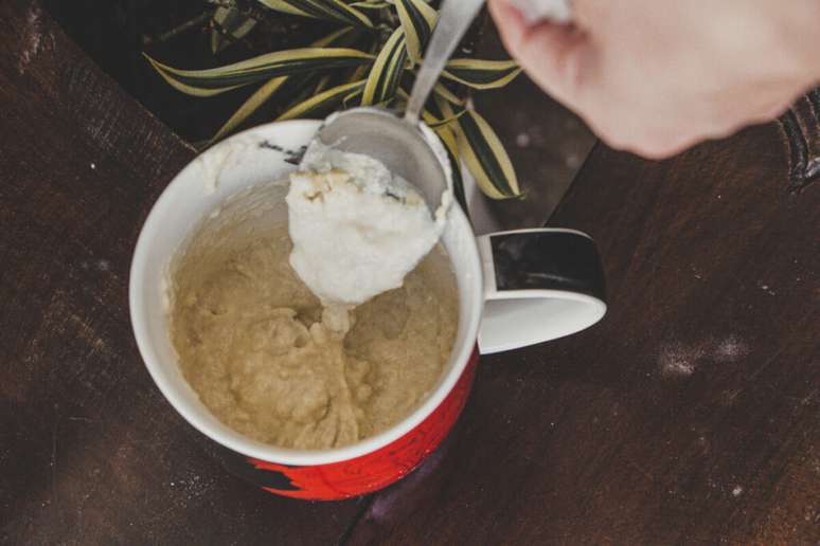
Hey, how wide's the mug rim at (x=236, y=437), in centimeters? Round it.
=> I'd put it at 8 centimeters.
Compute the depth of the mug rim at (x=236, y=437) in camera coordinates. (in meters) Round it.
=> That's 0.32 meters.
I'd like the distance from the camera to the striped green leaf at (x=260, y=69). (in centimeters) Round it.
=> 39 centimeters.
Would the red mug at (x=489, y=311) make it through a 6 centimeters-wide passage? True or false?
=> False.
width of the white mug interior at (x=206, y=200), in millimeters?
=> Somewhere near 80 millimeters.
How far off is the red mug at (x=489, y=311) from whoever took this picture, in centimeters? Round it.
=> Around 36 centimeters.
